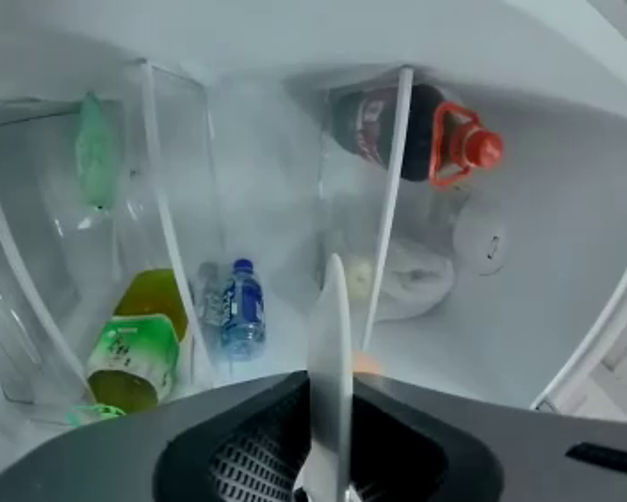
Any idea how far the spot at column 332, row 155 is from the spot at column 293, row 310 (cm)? 30.9
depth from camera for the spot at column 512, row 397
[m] 0.323
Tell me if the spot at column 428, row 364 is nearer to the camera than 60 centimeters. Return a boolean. true
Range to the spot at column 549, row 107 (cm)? 21.7
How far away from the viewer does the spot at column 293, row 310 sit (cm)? 52.5
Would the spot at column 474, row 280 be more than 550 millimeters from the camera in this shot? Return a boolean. false
